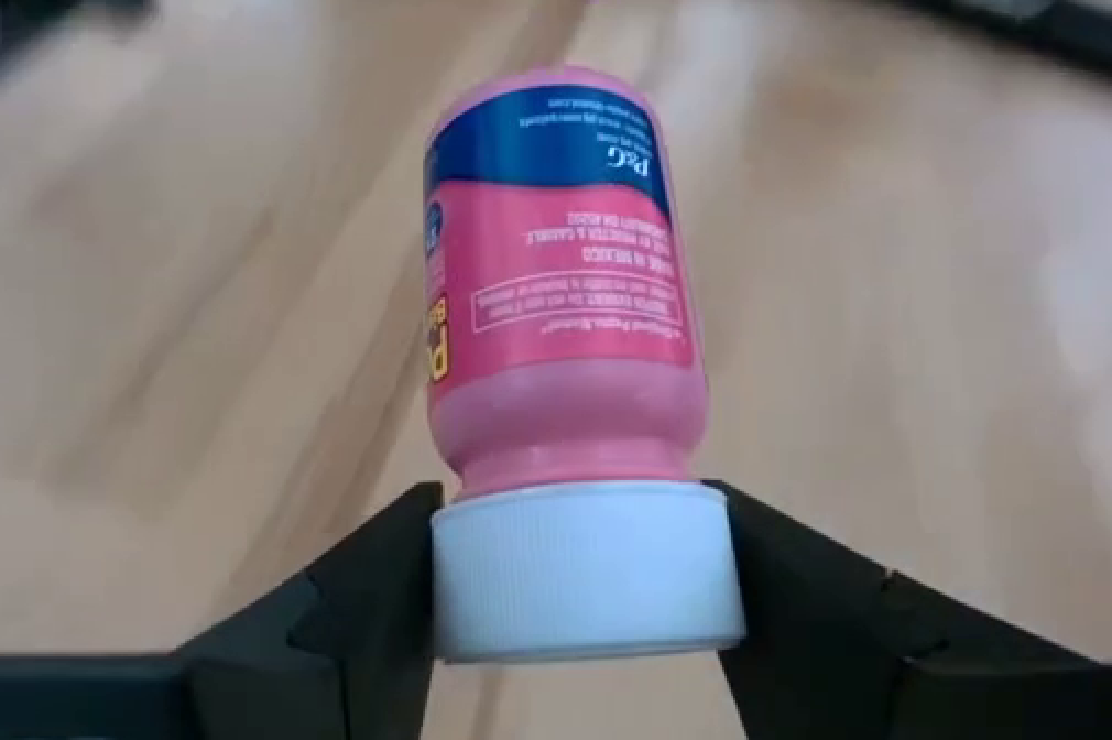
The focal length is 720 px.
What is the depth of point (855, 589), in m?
0.07
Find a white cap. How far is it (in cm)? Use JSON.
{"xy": [584, 567], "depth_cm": 7.3}
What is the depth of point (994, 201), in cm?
33.9
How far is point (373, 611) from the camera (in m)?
0.07
